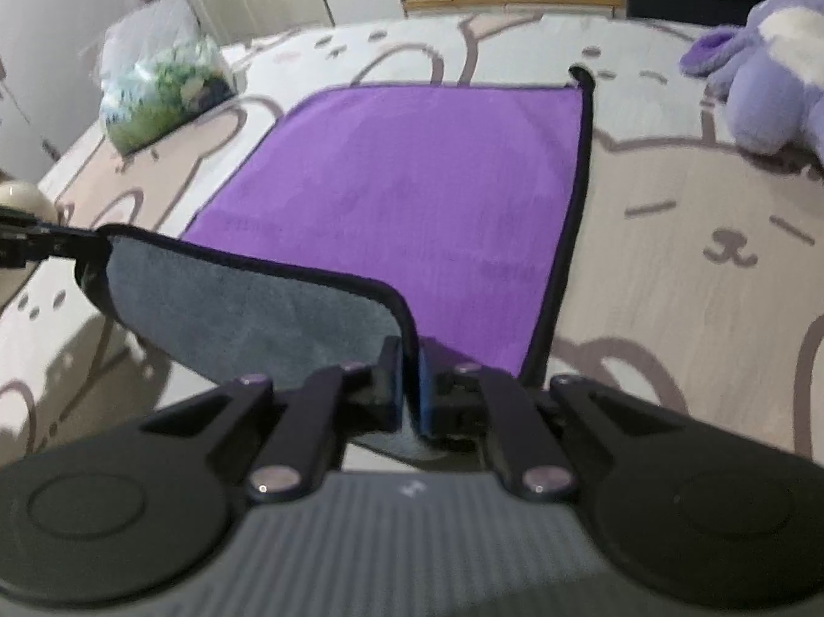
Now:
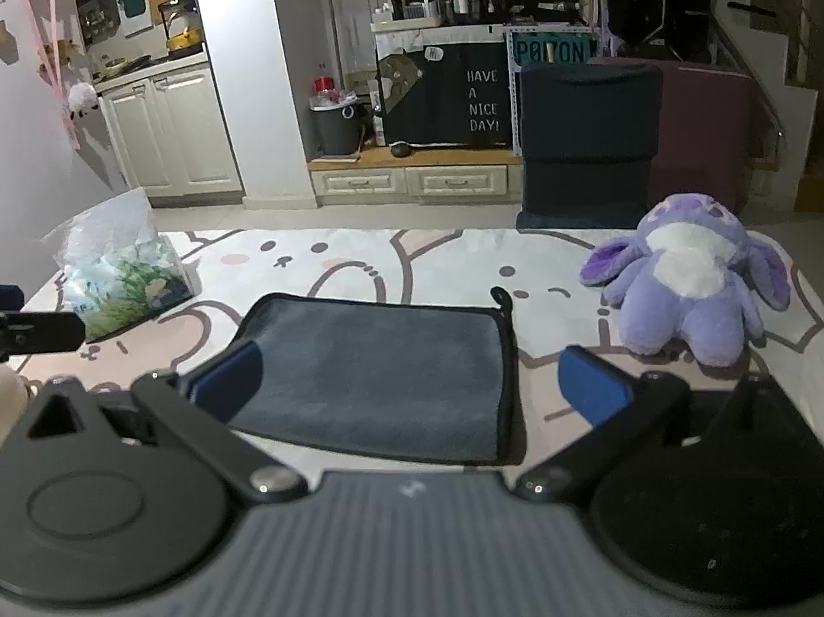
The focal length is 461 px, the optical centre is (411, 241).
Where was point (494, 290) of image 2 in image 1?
[573, 69]
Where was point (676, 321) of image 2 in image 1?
[800, 114]
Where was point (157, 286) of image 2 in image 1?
[194, 86]
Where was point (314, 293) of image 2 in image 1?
[361, 77]
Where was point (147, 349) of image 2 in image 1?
[178, 152]
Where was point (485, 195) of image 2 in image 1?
hidden
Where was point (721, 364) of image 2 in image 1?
out of view
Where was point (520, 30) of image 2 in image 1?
out of view
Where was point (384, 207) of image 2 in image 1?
hidden
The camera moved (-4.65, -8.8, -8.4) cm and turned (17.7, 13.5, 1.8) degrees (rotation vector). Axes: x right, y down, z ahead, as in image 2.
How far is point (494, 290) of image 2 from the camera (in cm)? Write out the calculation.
In image 1: (573, 69)
Lens distortion: too large to triangulate
Estimated depth ≈ 51.3 cm
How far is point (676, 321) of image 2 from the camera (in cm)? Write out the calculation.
In image 1: (800, 114)
Lens distortion: too large to triangulate
Estimated depth ≈ 36.8 cm
